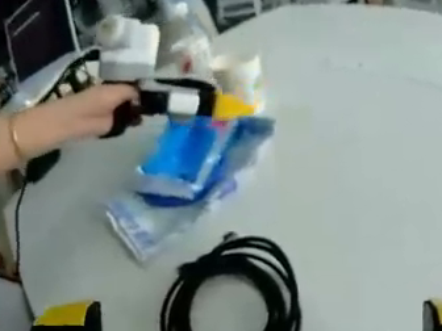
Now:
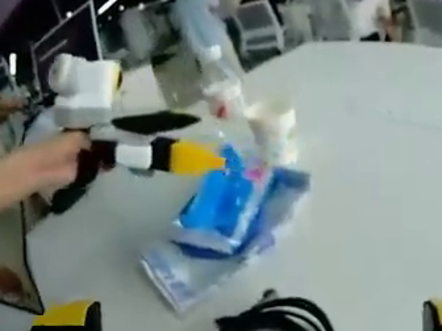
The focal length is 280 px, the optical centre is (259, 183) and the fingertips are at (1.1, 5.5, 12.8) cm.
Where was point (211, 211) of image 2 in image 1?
[174, 158]
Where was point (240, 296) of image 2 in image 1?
[201, 240]
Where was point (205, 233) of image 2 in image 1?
[168, 180]
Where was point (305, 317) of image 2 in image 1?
[265, 258]
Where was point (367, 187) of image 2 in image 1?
[334, 133]
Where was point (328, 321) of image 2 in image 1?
[286, 258]
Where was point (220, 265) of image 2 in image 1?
[182, 212]
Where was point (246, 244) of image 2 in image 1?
[208, 190]
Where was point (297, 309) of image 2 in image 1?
[258, 250]
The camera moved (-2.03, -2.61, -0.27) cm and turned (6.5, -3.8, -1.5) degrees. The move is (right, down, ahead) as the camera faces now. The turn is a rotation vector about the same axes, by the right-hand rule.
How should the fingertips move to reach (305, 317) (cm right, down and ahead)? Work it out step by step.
Match in image 1: (265, 258)
Lens distortion: too large to triangulate
Estimated depth ≈ 20.8 cm
Right of the camera ≈ 3.8 cm
Down from the camera ≈ 10.9 cm
From the fingertips = (right, down, depth) − fingertips = (3.8, 10.9, 20.8) − (1.1, 5.5, 12.8) = (2.7, 5.4, 8.0) cm
Between the fingers? no
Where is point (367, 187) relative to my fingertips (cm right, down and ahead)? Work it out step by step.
Match in image 1: (334, 133)
Lens distortion: too large to triangulate
Estimated depth ≈ 32.1 cm
Right of the camera ≈ 13.1 cm
Down from the camera ≈ 0.4 cm
From the fingertips = (right, down, depth) − fingertips = (13.1, 0.4, 32.1) − (1.1, 5.5, 12.8) = (12.0, -5.1, 19.3) cm
Between the fingers? no
